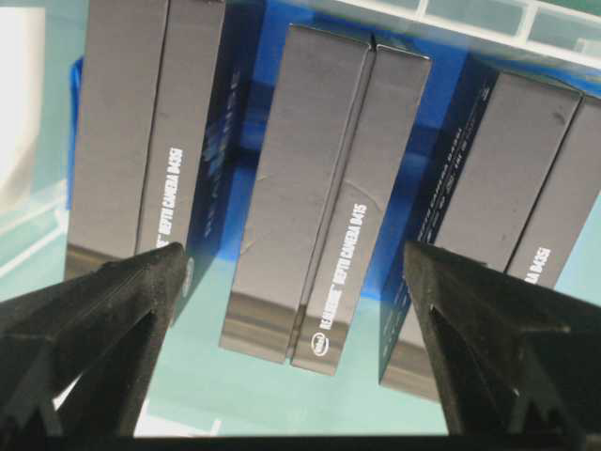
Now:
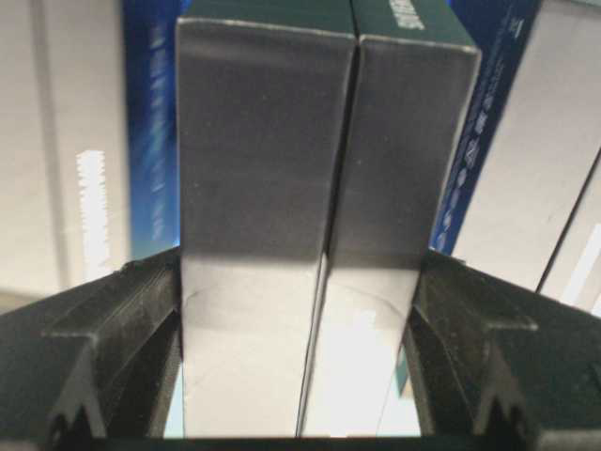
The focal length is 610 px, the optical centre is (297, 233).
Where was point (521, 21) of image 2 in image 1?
[488, 88]
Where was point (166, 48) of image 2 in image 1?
[236, 91]
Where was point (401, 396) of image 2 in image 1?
[384, 381]
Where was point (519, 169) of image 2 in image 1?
[482, 195]
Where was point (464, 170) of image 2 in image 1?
[443, 197]
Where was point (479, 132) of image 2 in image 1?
[456, 168]
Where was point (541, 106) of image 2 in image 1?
[498, 149]
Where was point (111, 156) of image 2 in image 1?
[191, 153]
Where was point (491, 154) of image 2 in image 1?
[462, 182]
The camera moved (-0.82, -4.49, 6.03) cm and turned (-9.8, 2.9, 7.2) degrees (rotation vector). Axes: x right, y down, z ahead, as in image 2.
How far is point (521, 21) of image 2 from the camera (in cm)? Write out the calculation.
Same point in image 1: (488, 88)
Lens distortion: small
Without the rotation = (488, 88) rotated by (9.8, -2.9, -7.2) degrees = (438, -47)
Disparity in x = 438 - 521 = -83 px
Pixels from centre = 438 - 297 = 141 px
Depth = (focal length * move right - pixels from centre * move ahead) / disparity = (610 * (-0.82) - 141 * 6.03) / (-83) = (-500.2 - 850.23) / (-83) = -1350.43 / (-83) = 16.3 cm
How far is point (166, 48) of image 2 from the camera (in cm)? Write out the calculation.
Same point in image 1: (236, 91)
Lens distortion: small
Without the rotation = (236, 91) rotated by (9.8, -2.9, -7.2) degrees = (175, -14)
Disparity in y = -14 - 48 = -62 px
Pixels from centre = -14 - 233 = -247 px
Depth = (focal length * move down - pixels from centre * move ahead) / disparity = (610 * (-4.49) - (-247) * 6.03) / (-62) = (-2738.9 - (-1489.41)) / (-62) = -1249.49 / (-62) = 20.2 cm
